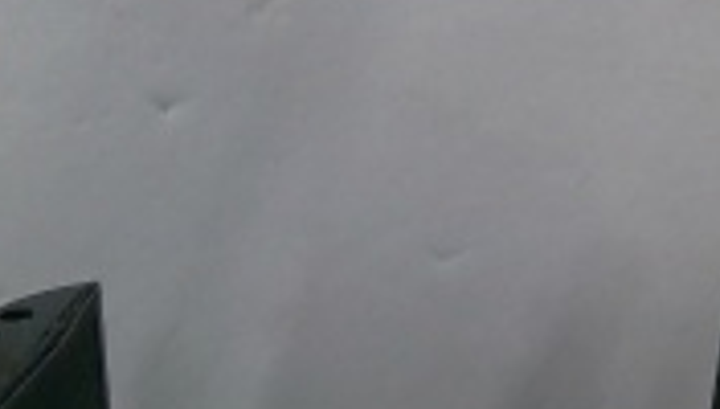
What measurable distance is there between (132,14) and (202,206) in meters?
0.028

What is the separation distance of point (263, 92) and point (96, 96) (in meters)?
0.023

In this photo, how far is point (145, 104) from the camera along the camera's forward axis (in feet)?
0.407

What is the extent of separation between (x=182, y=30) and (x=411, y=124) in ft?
0.111

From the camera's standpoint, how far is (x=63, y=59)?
0.124 m

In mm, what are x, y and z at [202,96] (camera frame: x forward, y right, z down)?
(124, -22, -15)

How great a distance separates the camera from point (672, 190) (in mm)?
126

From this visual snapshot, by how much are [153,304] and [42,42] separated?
0.129ft

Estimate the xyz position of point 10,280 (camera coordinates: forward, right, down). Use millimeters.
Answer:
(125, -51, 11)

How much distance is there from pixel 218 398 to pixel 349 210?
33mm

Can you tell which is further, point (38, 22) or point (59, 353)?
point (38, 22)

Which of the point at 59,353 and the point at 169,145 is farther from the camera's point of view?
the point at 169,145

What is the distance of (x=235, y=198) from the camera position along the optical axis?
12.5 centimetres

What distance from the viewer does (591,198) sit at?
126 millimetres

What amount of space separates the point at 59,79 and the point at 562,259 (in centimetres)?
7.5

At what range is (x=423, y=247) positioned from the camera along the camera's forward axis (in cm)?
12.6

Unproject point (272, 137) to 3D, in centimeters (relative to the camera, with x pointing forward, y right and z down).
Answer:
(12.5, -1.2, -0.9)

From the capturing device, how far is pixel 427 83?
125mm

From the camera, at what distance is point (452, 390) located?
5.04 inches

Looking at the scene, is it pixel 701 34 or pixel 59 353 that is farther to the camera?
pixel 701 34

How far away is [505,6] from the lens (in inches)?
4.89
